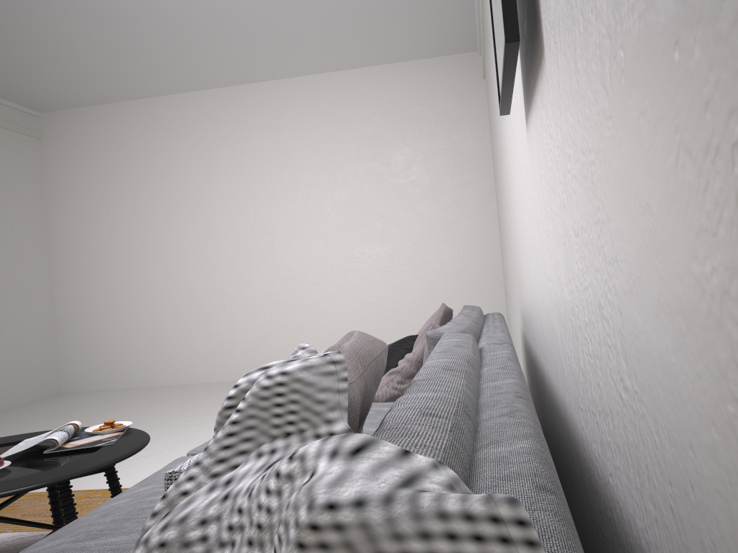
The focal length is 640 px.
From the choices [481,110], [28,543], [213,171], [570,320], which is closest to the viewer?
[570,320]

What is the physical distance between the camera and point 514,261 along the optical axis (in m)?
3.35

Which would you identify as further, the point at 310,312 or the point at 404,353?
the point at 310,312

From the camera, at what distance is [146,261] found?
7.13m

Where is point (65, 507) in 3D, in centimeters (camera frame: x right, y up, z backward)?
(-99, -69, -192)

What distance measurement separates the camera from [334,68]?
6695 mm

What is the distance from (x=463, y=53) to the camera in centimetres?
660

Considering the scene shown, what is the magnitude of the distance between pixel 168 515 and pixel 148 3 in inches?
203

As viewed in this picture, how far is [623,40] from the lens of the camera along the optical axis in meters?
0.57

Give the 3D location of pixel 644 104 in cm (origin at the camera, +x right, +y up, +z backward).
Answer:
(20, 14, -52)

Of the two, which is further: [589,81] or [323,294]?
[323,294]

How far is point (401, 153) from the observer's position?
6.70m

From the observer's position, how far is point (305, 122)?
6854 mm

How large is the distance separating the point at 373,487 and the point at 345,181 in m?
6.46

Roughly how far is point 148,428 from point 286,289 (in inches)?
96.4

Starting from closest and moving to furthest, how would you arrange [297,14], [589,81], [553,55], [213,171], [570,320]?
[589,81], [553,55], [570,320], [297,14], [213,171]

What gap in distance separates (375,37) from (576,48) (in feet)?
18.0

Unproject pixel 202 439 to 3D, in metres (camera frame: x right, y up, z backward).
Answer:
(-1.26, -1.07, -4.20)

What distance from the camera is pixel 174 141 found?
279 inches

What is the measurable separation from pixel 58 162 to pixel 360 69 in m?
3.63

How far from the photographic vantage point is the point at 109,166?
283 inches

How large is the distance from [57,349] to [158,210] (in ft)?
6.54

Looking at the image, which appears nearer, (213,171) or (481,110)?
(481,110)
